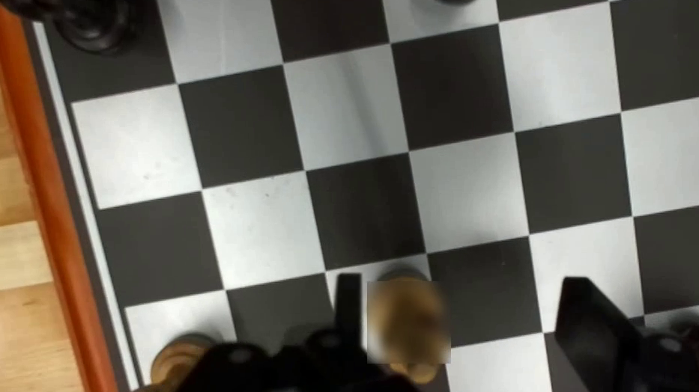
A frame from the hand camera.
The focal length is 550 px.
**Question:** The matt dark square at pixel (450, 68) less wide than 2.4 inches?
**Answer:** yes

